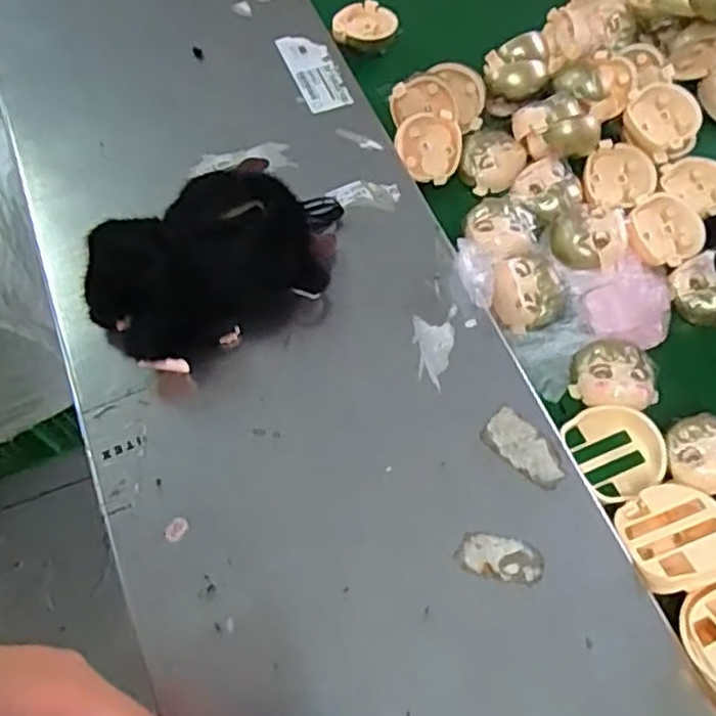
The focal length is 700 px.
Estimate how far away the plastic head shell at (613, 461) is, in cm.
40.1
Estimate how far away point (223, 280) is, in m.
0.384
